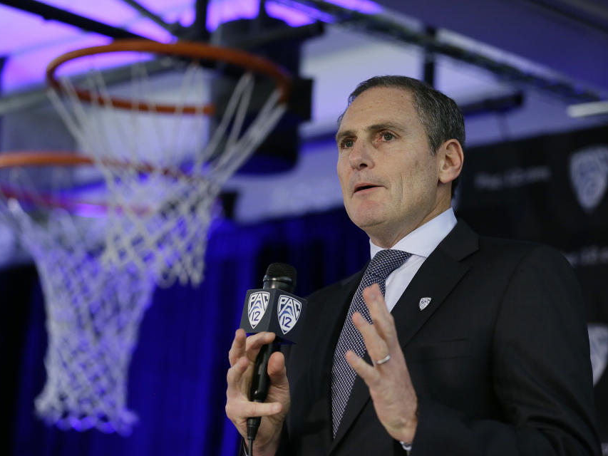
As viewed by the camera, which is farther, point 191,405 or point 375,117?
point 191,405

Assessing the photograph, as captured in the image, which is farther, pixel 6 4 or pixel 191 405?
pixel 191 405

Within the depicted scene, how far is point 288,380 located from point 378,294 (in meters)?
0.93

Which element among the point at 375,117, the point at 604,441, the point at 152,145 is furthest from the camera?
the point at 152,145

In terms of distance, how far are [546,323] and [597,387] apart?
628 centimetres

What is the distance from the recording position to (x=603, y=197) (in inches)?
375

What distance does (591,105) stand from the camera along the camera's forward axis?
1033 cm

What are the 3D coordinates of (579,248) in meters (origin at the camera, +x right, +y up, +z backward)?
(1.53, -0.11, -9.61)

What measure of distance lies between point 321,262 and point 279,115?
5.47 metres

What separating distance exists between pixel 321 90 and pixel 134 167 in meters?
4.10

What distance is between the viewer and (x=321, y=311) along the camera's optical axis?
384 centimetres

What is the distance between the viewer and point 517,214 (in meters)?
10.1

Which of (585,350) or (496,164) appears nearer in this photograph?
(585,350)

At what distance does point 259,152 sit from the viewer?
10485 mm

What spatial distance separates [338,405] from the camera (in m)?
3.32

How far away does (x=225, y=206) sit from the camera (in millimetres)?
15059

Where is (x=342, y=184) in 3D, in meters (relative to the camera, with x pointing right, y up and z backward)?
(0.08, 0.09, -3.68)

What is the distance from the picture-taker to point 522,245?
3.32 m

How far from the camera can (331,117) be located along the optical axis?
1362cm

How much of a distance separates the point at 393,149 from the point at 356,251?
10803mm

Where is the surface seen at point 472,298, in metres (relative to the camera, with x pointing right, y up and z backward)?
(0.31, -0.13, -3.21)

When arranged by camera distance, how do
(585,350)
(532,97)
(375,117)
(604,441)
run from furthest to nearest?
(532,97) > (604,441) > (375,117) > (585,350)

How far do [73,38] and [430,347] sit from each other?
10.7 metres
